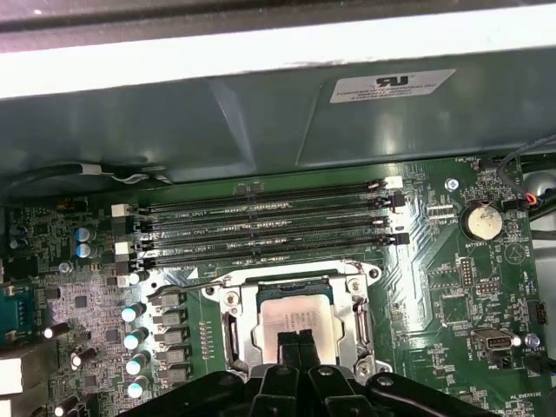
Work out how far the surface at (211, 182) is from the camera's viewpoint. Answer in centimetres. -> approximately 20.0 cm
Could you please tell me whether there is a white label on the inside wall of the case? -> Yes, there is.
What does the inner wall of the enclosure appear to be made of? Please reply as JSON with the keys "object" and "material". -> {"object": "enclosure wall", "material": "metal"}
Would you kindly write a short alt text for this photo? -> A black gripper reaches over the processor socket of a green circuit board inside a computer case.
